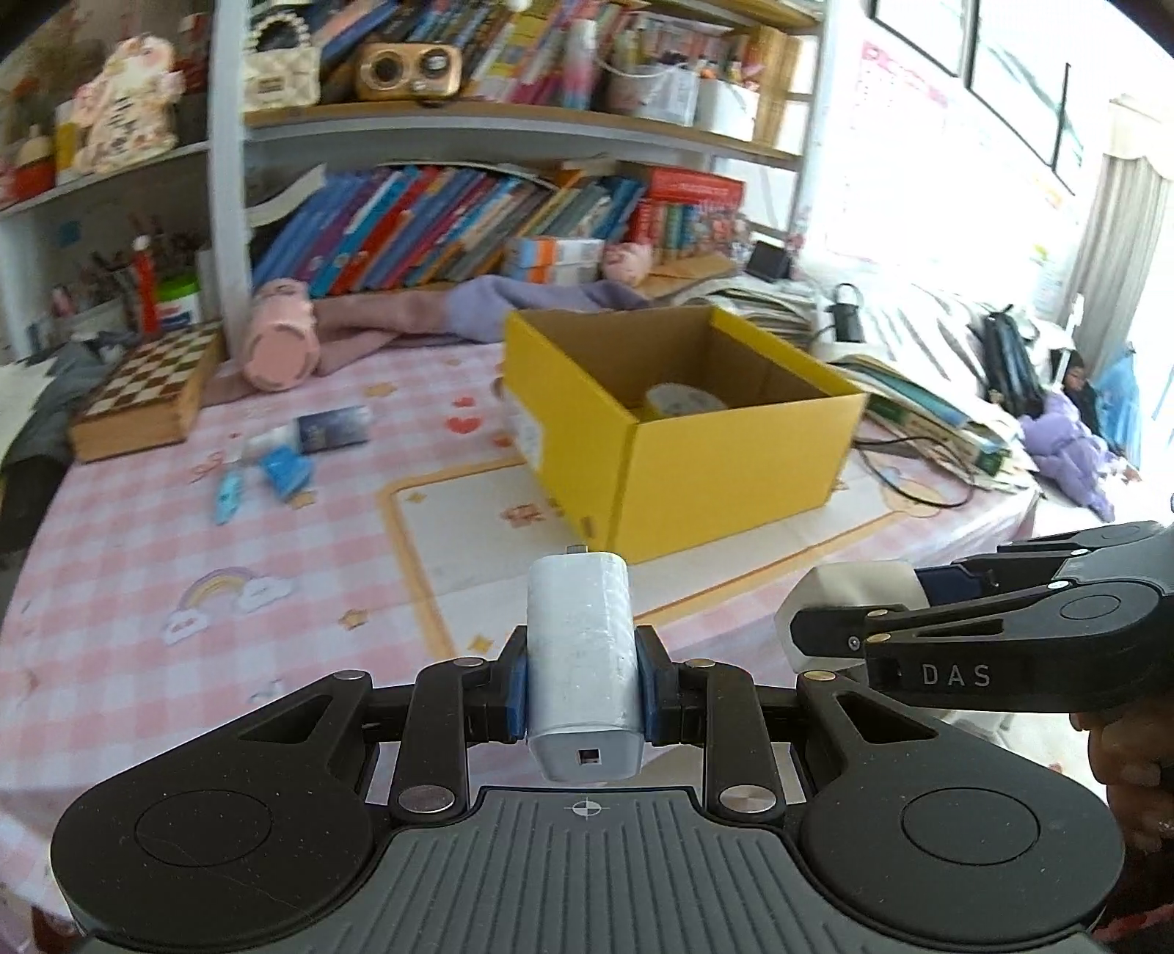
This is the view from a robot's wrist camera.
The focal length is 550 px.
[request] For a two-finger grasp, how wide is the yellow cardboard box at 642,488 (inches)? Return JSON.
[reply] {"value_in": 11.6}
